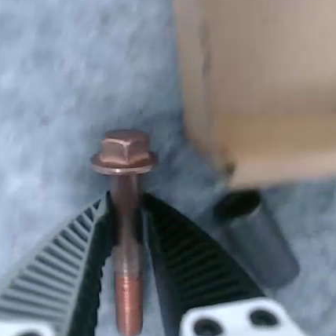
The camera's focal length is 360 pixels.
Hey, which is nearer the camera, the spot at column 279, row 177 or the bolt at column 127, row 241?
The spot at column 279, row 177 is nearer the lens.
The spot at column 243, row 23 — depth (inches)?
The spot at column 243, row 23 sits about 4.4in away.
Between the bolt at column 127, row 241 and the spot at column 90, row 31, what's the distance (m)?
0.068m
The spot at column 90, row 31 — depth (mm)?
108mm, roughly.
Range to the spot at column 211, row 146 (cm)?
9.8cm from the camera.
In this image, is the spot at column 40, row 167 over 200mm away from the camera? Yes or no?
No.
